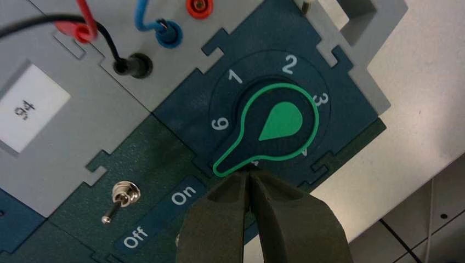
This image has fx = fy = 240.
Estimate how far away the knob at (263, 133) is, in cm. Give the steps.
Real span ≈ 3.8 cm
Edges: (240, 123), (303, 151)
Apparent span = sqrt((303 - 240)^2 + (151 - 123)^2) = 69 px
Depth = focal length * real span / apparent span = 240 * 3.8 / 69 = 13.2 cm
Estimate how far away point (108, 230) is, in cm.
15.9
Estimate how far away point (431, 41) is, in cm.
23.0
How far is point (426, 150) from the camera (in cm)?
26.6
